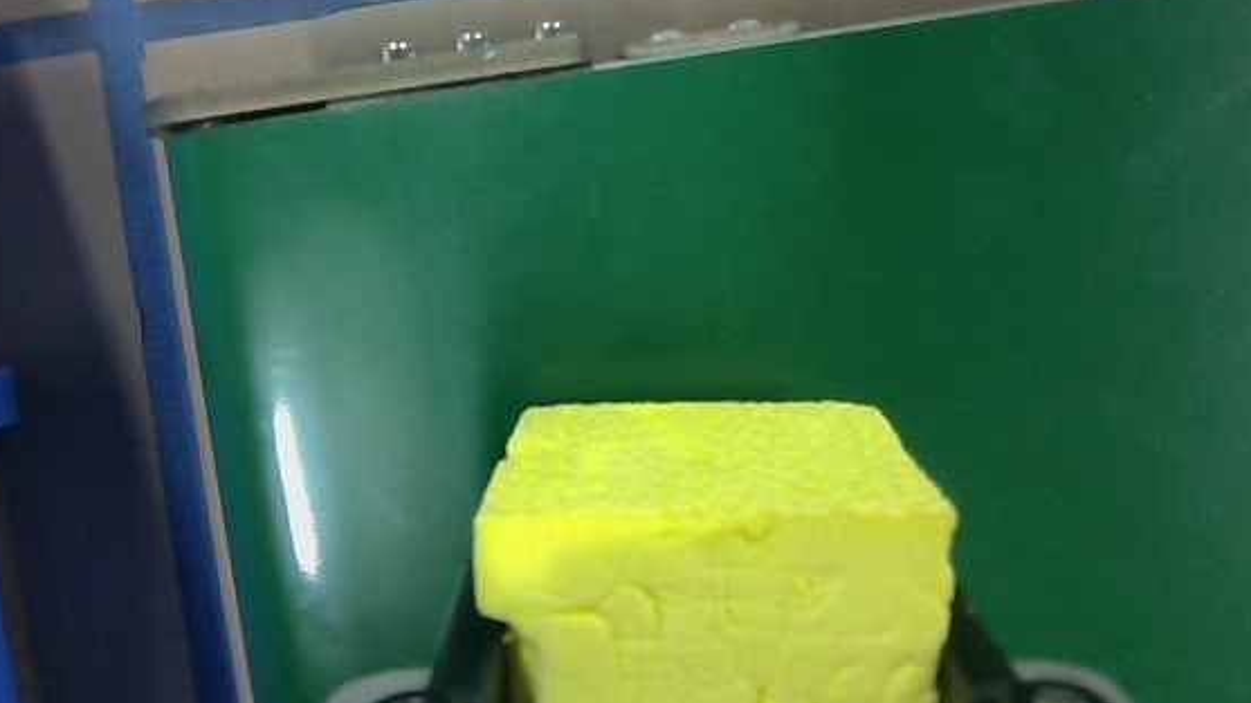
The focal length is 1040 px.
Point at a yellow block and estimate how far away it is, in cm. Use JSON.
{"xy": [719, 578], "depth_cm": 13.1}
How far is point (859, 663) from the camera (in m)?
0.131
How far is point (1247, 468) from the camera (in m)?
0.188
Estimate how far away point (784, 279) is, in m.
0.187
